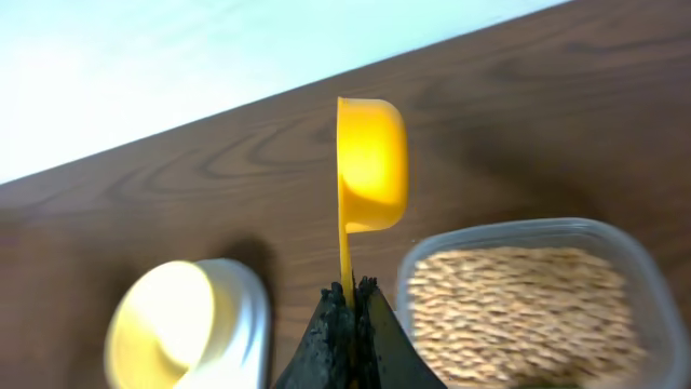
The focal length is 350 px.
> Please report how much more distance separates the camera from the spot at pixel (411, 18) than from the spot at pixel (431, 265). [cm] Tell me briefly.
The gap is 16.6 centimetres.
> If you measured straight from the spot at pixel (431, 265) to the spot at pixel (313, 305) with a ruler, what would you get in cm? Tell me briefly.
Around 14.8 centimetres.
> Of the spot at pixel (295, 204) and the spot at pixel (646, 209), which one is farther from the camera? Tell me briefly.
I'd go with the spot at pixel (295, 204).
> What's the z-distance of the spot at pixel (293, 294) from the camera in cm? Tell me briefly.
The depth is 37.4 centimetres.
